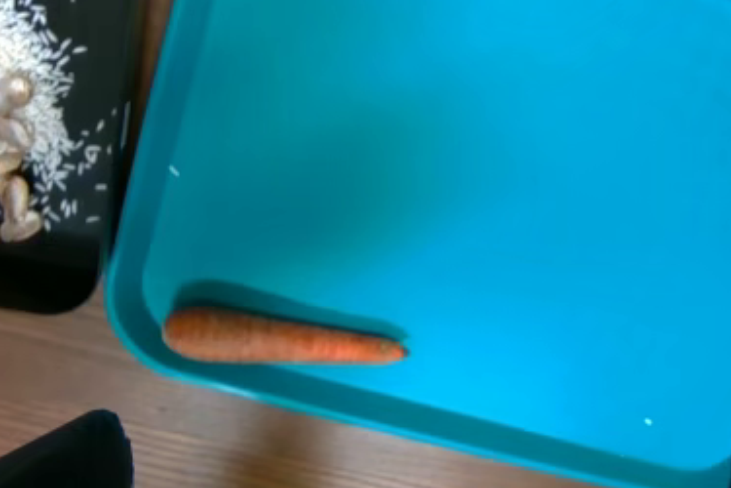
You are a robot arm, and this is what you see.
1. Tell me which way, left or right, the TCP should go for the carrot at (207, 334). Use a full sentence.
For alignment with the carrot at (207, 334), the direction of travel is left.
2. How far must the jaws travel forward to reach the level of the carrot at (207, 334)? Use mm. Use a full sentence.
Along the gripper's pointing direction, the carrot at (207, 334) lies ahead of the fingertips by 197 mm.
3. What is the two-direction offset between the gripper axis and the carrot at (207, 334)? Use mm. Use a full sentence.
To center the carrot at (207, 334) on the tool axis, the gripper moves 116 mm left and 123 mm down.
